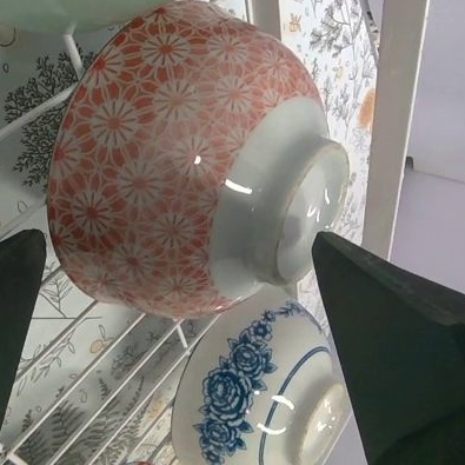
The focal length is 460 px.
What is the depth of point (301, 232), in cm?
13.9
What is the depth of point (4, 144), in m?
0.171
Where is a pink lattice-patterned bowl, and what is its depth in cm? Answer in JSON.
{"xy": [199, 175], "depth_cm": 12.0}
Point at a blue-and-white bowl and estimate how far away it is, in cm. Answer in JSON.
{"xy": [263, 400], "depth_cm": 23.0}
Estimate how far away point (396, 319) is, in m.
0.093
